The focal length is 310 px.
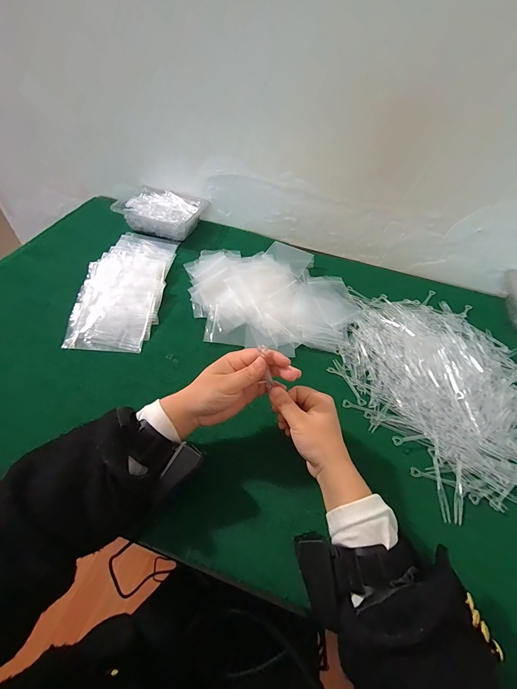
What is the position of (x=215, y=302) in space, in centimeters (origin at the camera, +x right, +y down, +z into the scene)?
(-7.6, -7.4, 54.7)

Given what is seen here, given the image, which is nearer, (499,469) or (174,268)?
(499,469)

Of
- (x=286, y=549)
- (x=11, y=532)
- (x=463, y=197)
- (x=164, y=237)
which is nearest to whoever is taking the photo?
(x=11, y=532)

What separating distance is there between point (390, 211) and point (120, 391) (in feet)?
1.90

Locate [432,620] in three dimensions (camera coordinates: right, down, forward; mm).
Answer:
(133, 211, 238)

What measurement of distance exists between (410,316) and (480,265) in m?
0.20

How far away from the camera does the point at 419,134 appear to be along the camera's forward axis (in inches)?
20.97

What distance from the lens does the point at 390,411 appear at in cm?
44.5

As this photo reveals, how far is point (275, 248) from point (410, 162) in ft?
0.92

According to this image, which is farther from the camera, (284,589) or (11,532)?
(284,589)

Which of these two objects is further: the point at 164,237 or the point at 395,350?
the point at 164,237

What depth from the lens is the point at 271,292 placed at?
0.56 m

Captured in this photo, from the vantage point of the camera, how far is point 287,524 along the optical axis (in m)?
0.35

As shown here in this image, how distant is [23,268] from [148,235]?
24.3 cm

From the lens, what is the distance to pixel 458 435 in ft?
1.37

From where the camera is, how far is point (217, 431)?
0.41 m

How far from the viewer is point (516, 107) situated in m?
0.48

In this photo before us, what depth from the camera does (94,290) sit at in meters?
0.53

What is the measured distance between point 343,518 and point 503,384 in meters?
0.34

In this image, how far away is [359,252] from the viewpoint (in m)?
0.67

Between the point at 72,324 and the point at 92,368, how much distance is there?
86mm

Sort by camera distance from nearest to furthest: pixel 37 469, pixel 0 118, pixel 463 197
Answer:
pixel 37 469
pixel 463 197
pixel 0 118

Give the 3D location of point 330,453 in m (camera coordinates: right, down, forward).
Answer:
(0.075, 0.114, 0.326)
